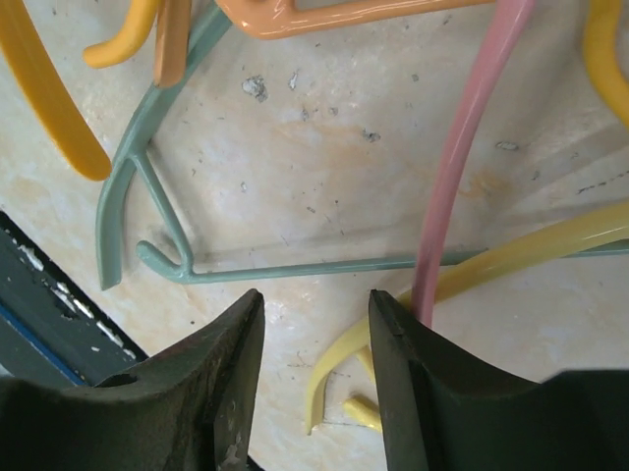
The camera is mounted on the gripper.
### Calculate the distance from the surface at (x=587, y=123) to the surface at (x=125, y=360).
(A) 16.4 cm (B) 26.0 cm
(B)

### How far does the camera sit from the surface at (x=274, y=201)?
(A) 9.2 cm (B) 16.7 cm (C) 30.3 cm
(B)

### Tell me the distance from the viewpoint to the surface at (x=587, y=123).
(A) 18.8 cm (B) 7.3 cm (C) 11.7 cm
(C)

